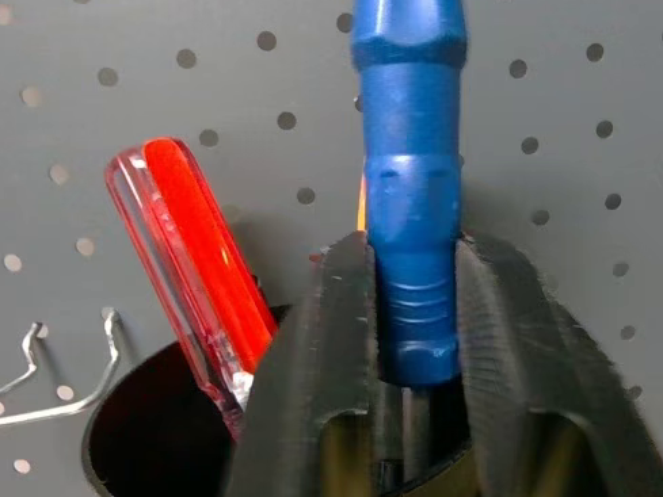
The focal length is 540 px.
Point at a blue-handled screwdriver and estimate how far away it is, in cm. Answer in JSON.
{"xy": [406, 144], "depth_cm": 8.8}
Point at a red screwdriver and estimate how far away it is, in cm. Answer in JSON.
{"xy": [194, 239], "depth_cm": 14.3}
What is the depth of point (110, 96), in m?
0.20
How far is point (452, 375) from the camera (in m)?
0.09
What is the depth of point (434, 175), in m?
0.09
